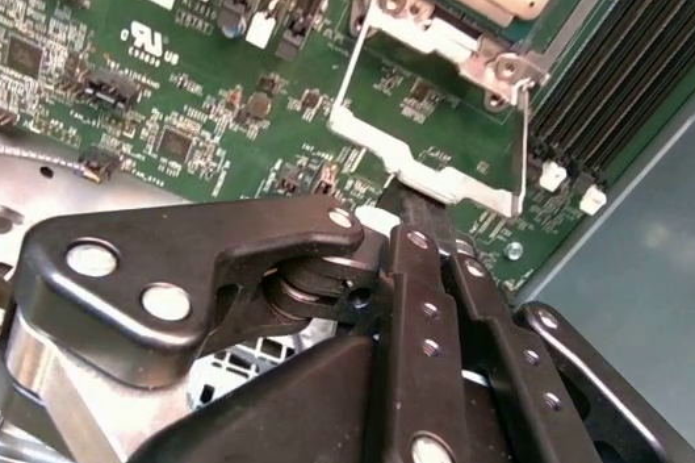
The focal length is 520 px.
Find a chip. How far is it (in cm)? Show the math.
Pixel: (22, 57)
Opposite edges: (7, 51), (40, 62)
Size in pixels = √((40 − 7)² + (62 − 51)²) = 35 px
Actual size ≈ 1.2 cm
Distance from the camera = focal length × actual size ÷ size in pixels = 520 × 1.2 ÷ 35 = 17.8 cm
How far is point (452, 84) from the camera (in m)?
0.190
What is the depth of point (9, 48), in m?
0.182
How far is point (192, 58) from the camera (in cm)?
18.5
